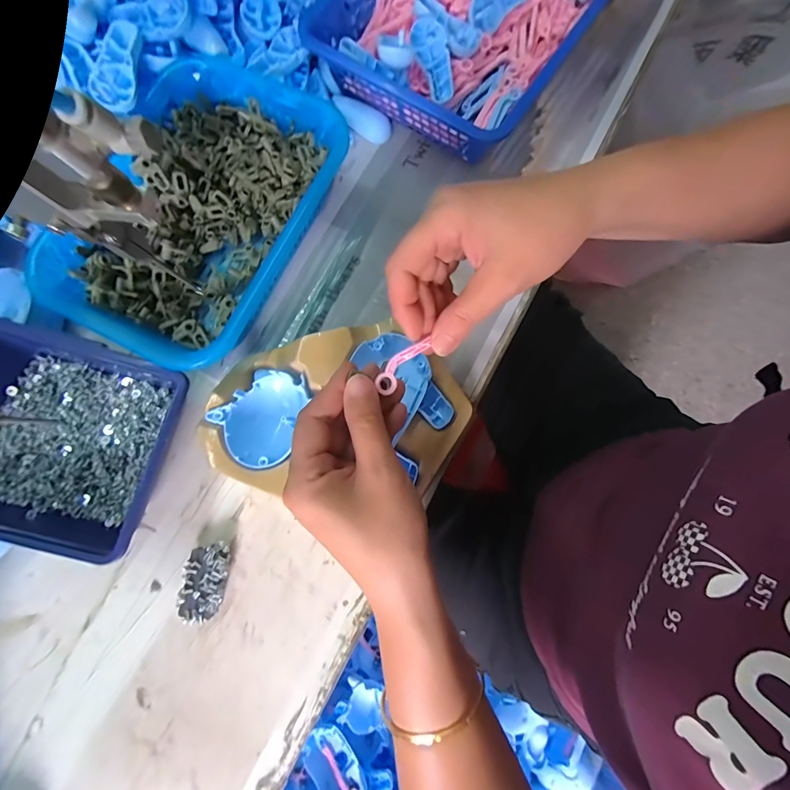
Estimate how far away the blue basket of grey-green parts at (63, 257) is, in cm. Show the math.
Endpoints: (269, 77), (112, 343)
Physical size ~ 27.7 cm
Size in the image = sqrt((269 - 112)**2 + (343 - 77)**2) = 309 px
Focal length ~ 370 px
Depth = focal length * physical size / size in the image = 370 * 27.7 / 309 = 33.2 cm
